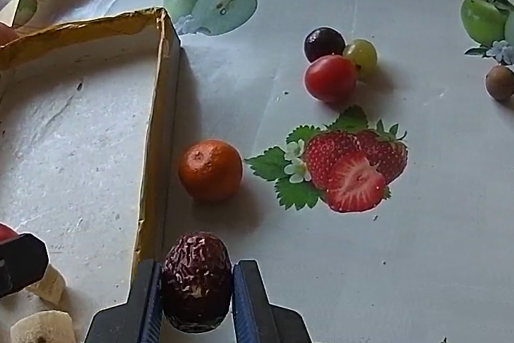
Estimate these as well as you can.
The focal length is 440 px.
Input: gripper aperture needed for the orange near (x=211, y=170)? In centimeters, please.
Output: 3.6
Input: How far is the brown round fruit near (x=195, y=285) to the orange near (x=211, y=170)? In centimeters, please.
Output: 12.3
Input: Depth of the brown round fruit near (x=195, y=285) from the viewer? In centimeters, please.
Output: 11.5
